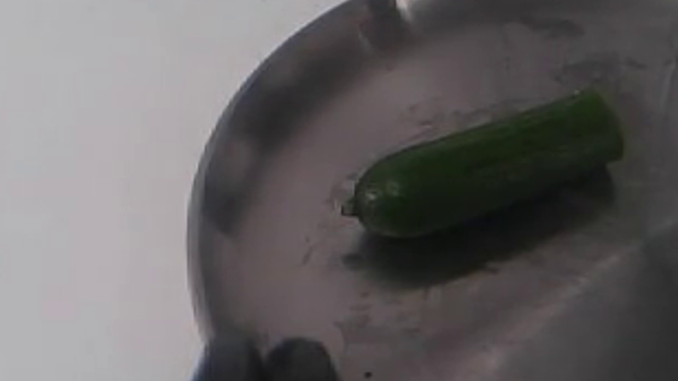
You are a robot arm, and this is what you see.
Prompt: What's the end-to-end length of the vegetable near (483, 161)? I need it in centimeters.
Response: 8.6

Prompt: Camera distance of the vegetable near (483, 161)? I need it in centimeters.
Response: 30.6

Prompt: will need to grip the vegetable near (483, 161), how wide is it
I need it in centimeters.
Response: 2.6

